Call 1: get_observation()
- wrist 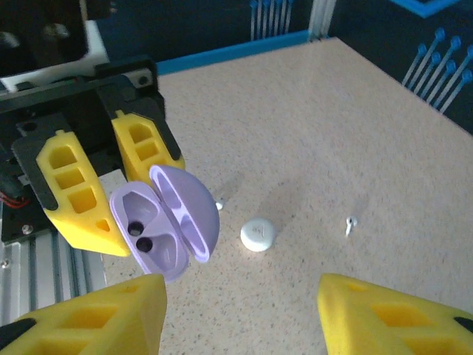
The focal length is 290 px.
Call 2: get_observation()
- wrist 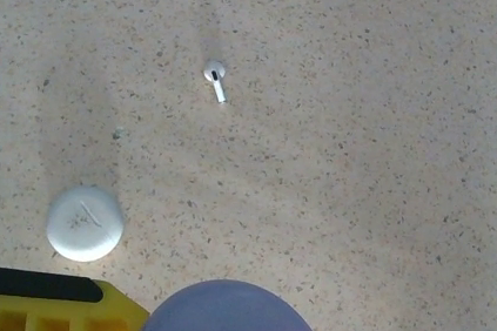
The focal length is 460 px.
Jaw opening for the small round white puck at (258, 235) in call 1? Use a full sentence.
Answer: Width-wise, the small round white puck at (258, 235) in call 1 comes in at 48 millimetres.
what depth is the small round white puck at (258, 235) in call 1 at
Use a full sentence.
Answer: Along the camera's viewing axis, the small round white puck at (258, 235) in call 1 is 401 millimetres out.
